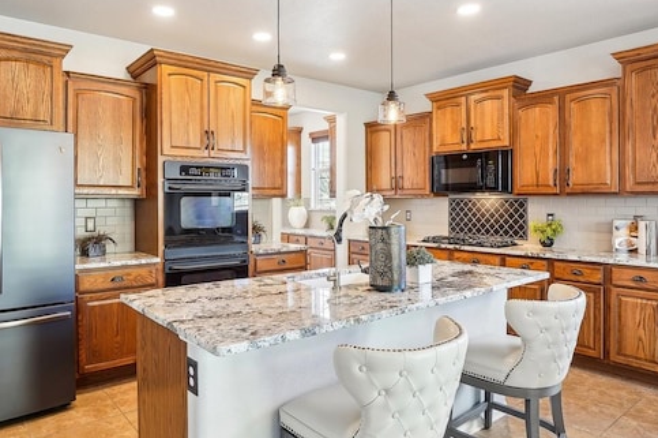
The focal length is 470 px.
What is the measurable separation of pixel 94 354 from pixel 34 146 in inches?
59.7

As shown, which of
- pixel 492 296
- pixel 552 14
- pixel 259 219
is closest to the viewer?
pixel 492 296

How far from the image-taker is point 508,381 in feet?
7.19

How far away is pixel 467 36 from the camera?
158 inches

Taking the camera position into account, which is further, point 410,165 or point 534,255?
point 410,165

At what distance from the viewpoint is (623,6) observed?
3.41 meters

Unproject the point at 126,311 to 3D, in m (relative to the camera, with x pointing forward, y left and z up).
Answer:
(3.52, 1.52, -0.69)

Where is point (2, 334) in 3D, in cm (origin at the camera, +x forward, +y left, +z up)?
(281, 197, -70)

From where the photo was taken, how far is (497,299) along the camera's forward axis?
298 cm

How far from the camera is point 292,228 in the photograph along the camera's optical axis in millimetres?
7173

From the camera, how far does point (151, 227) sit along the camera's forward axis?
150 inches

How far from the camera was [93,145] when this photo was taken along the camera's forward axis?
3.59m

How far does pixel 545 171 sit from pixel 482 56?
127 cm

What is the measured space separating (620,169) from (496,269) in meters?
1.76

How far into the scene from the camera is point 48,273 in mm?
2975

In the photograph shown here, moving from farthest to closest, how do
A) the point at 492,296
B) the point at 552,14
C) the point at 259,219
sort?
the point at 259,219, the point at 552,14, the point at 492,296

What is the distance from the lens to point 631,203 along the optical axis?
4159mm

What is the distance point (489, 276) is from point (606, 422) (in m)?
1.29

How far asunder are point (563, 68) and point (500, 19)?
3.97 feet

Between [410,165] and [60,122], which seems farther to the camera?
[410,165]

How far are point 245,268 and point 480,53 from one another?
2992 mm

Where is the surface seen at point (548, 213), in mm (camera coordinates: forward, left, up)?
(4691, -2147, 56)
